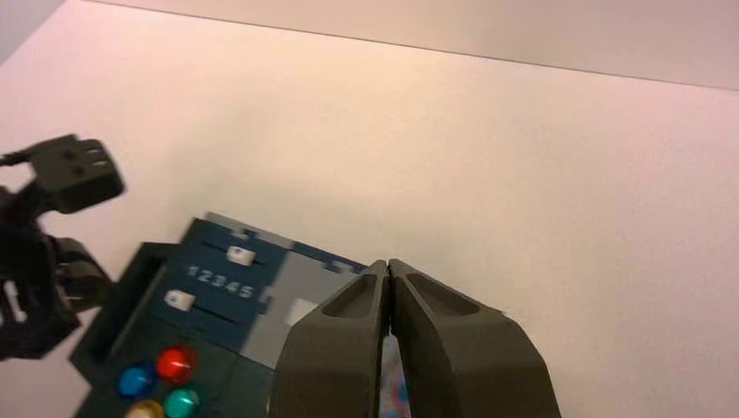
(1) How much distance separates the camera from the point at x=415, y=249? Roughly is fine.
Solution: approximately 42 cm
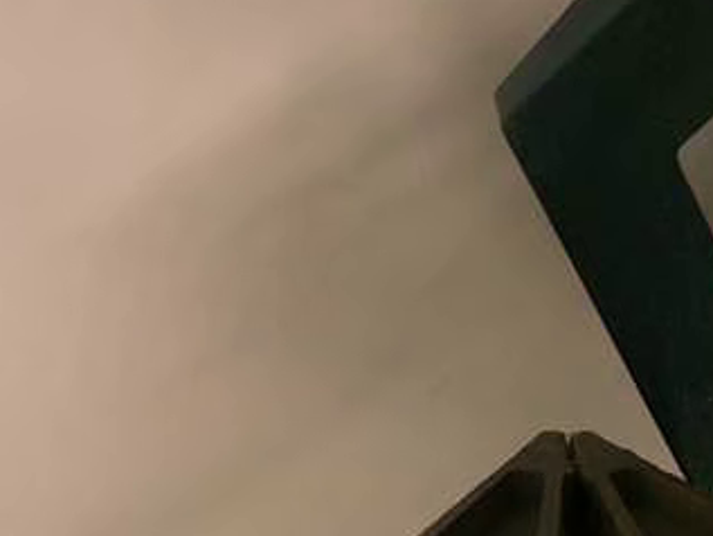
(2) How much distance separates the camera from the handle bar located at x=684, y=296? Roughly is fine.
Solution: approximately 11 cm
